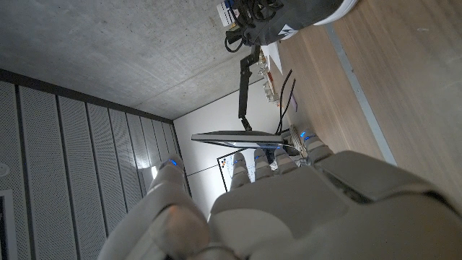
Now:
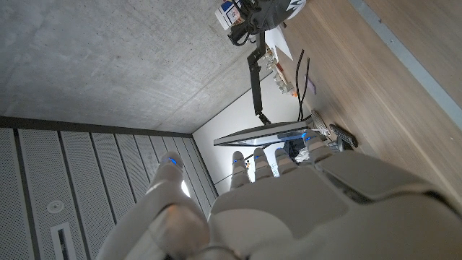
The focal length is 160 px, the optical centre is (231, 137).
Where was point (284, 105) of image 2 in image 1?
[267, 114]
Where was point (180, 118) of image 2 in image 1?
[163, 101]
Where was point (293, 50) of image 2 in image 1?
[284, 66]
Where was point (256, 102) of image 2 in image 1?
[241, 106]
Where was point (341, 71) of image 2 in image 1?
[318, 101]
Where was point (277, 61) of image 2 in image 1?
[269, 70]
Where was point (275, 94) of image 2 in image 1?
[261, 101]
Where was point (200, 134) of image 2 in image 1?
[181, 123]
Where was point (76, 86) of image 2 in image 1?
[47, 40]
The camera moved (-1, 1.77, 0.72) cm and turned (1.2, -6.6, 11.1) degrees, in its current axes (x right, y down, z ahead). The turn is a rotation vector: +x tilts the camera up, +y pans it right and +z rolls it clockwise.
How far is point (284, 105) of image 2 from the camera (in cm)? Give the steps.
Match in image 1: (267, 114)
Lens distortion: small
Without the rotation = (267, 114) rotated by (-1.2, 6.6, -11.1) degrees = (282, 108)
Disparity in y = 108 - 105 = 3 px, too small to triangulate
Depth by eye ≈ 205.1 cm
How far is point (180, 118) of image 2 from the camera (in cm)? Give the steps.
Match in image 1: (163, 101)
Lens distortion: small
Without the rotation = (163, 101) rotated by (-1.2, 6.6, -11.1) degrees = (179, 117)
Disparity in x = 179 - 180 = -1 px, too small to triangulate
Depth by eye ≈ 207.2 cm
